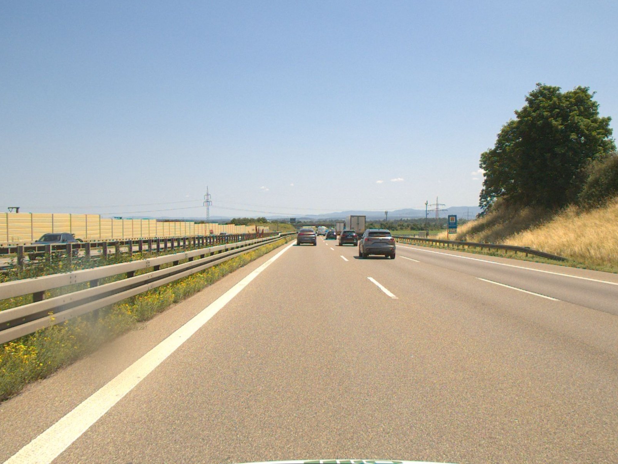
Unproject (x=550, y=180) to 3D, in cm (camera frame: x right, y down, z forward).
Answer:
(2141, -435, 5487)

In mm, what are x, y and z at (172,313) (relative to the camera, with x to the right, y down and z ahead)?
(-2474, 1396, 11337)

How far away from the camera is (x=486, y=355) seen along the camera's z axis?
7674 millimetres

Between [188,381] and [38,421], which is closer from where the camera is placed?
[38,421]

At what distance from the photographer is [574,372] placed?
6.80 metres

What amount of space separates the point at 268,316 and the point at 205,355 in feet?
11.6

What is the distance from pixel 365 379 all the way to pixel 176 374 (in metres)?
1.96

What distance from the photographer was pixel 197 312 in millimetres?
11435

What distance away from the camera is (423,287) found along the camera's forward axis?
1676cm

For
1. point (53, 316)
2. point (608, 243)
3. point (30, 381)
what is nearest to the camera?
point (30, 381)

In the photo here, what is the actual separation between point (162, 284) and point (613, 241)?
2780 centimetres

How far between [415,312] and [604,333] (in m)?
3.38

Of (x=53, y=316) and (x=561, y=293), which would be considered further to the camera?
(x=561, y=293)

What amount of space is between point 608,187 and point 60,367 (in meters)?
48.5

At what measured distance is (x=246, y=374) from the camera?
6.62 metres

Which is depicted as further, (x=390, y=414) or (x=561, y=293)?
(x=561, y=293)

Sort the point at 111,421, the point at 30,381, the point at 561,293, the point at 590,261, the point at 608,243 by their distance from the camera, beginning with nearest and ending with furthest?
the point at 111,421, the point at 30,381, the point at 561,293, the point at 590,261, the point at 608,243

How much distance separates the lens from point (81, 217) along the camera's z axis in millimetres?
76313

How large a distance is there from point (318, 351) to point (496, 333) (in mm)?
3121

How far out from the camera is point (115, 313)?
9040 millimetres

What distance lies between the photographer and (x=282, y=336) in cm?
908

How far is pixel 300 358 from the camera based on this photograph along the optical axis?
7436mm

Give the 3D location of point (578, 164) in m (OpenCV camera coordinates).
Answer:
(23.12, -5.54, 53.06)
